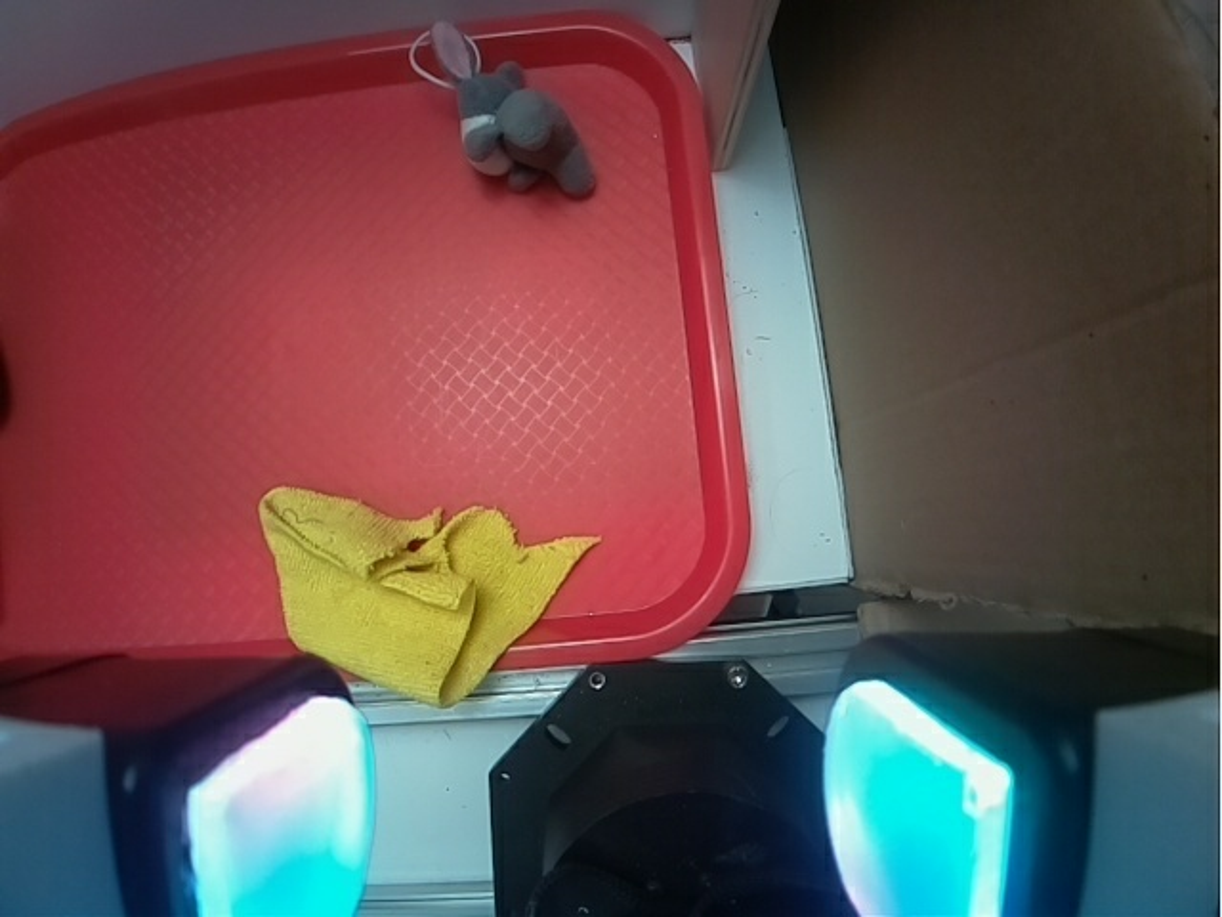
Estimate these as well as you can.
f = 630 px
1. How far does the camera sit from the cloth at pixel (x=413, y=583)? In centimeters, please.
roughly 29.4 cm
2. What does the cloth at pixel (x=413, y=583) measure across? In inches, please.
roughly 3.4 in
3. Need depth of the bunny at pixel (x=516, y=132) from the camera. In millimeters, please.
roughly 278 mm
